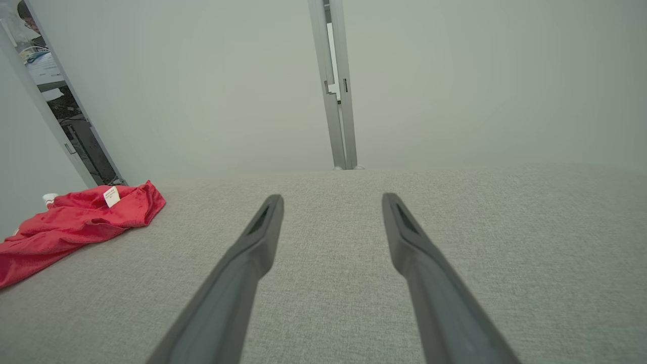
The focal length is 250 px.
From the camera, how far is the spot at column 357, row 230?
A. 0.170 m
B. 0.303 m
B
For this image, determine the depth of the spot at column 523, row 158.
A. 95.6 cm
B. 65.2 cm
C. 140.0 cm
B
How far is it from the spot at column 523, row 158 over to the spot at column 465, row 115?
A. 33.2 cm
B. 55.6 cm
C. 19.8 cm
C
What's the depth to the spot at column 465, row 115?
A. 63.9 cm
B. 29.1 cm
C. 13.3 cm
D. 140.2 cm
A
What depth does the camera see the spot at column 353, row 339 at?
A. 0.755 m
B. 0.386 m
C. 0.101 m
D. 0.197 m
D
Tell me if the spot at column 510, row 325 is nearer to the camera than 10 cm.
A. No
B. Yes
A
